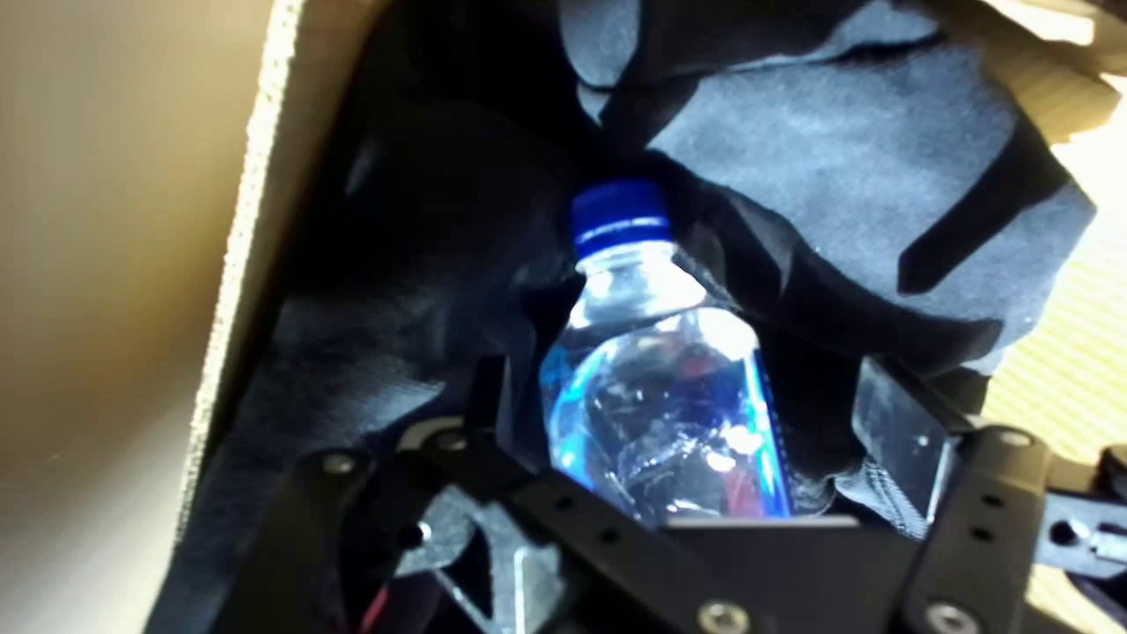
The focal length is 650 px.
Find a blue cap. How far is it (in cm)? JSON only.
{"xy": [619, 214], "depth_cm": 17.1}
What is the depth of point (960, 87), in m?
0.15
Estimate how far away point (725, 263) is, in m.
0.18
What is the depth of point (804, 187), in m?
0.16
